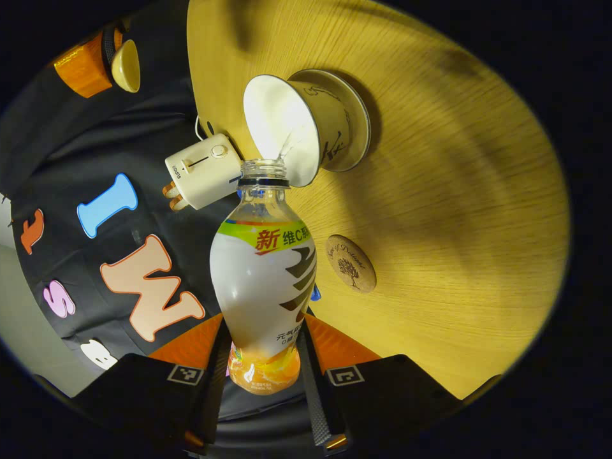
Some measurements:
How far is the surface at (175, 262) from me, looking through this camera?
56.4 centimeters
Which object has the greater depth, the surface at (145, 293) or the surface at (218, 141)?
the surface at (145, 293)
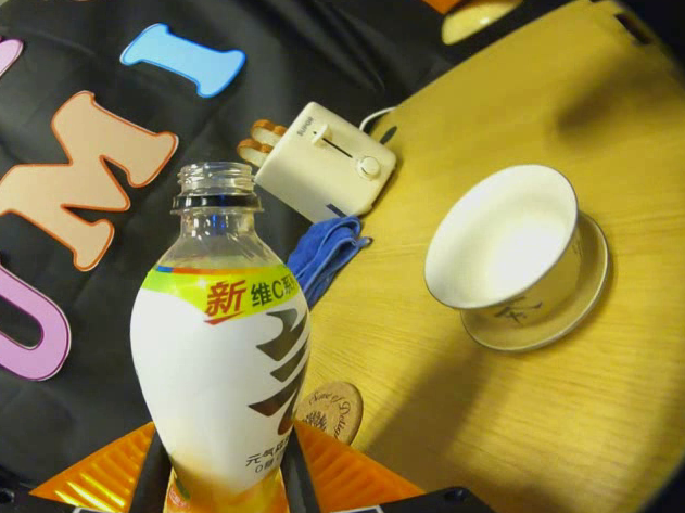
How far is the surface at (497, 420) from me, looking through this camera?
13.6 centimeters
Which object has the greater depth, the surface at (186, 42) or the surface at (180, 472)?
the surface at (186, 42)
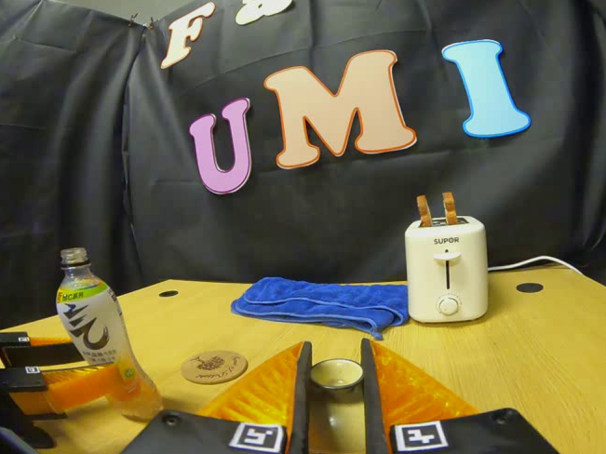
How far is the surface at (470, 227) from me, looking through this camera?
36.6 centimeters
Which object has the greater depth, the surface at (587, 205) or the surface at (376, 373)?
the surface at (587, 205)
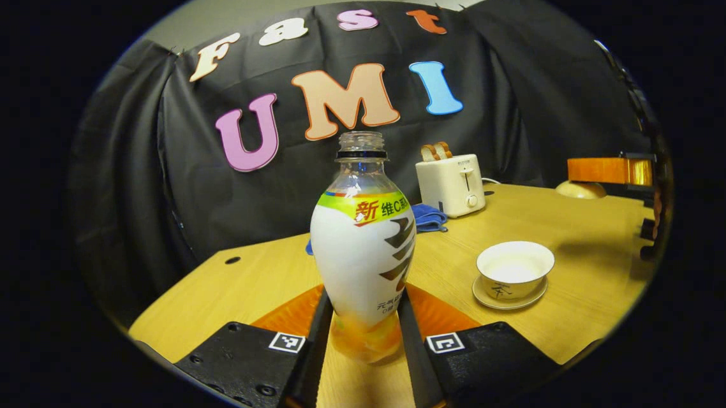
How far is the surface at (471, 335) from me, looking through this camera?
6.1 centimeters
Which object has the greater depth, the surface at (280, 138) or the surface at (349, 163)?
the surface at (280, 138)
